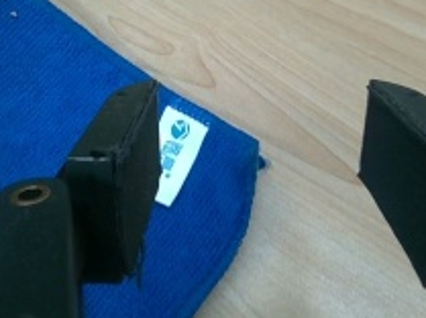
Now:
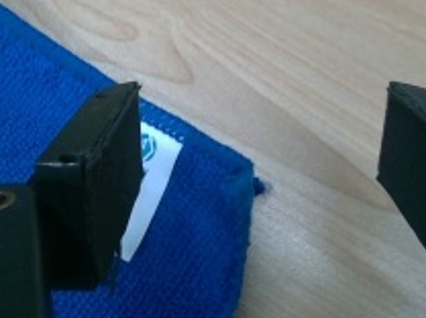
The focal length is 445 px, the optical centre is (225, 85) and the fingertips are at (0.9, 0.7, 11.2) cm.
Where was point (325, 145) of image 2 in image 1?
[311, 137]
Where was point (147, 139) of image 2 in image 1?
[183, 124]
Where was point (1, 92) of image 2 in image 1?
[74, 86]
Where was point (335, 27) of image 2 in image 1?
[321, 51]
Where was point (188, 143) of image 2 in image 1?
[213, 127]
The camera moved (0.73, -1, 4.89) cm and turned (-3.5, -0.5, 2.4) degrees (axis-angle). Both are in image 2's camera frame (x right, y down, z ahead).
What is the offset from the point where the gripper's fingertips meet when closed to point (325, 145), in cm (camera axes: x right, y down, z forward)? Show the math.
Same point in image 1: (311, 137)
Lens distortion: small
Without the rotation = (311, 137) rotated by (3.5, 0.5, -2.4) degrees = (316, 106)
Shift in y = 106 − 145 = -39 px
Pixels from centre = 106 − 85 = 21 px
Depth = (focal length × move down − pixels from centre × move ahead) / shift = (445 × (-1) − 21 × 4.89) / (-39) = (-445 − 102.69) / (-39) = -547.69 / (-39) = 14.0 cm
Right of the camera = (x − centre x) × depth / focal length = (325 − 225) × 14.0 / 445 = 3.1 cm
Down from the camera = (y − centre y) × depth / focal length = (145 − 85) × 14.0 / 445 = 1.9 cm
Offset = (right, down, depth) − fingertips = (3.1, 1.9, 14.0) − (0.9, 0.7, 11.2) = (2.2, 1.2, 2.8) cm
Would closing now pinch that exact spot? no
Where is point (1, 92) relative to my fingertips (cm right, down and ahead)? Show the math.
Same point in image 1: (74, 86)
Lens distortion: small
Without the rotation = (74, 86) rotated by (3.5, 0.5, -2.4) degrees = (78, 65)
Shift in x = 78 − 1 = 77 px
Pixels from centre = 78 − 225 = -147 px
Depth = (focal length × move right − pixels from centre × move ahead) / shift = (445 × 0.73 − (-147) × 4.89) / 77 = (324.85 − (-718.83)) / 77 = 1043.68 / 77 = 13.6 cm
Right of the camera = (x − centre x) × depth / focal length = (1 − 225) × 13.6 / 445 = -6.8 cm
Down from the camera = (y − centre y) × depth / focal length = (92 − 85) × 13.6 / 445 = 0.2 cm
Offset = (right, down, depth) − fingertips = (-6.8, 0.2, 13.6) − (0.9, 0.7, 11.2) = (-7.7, -0.5, 2.4) cm
Would closing now pinch that exact spot? no
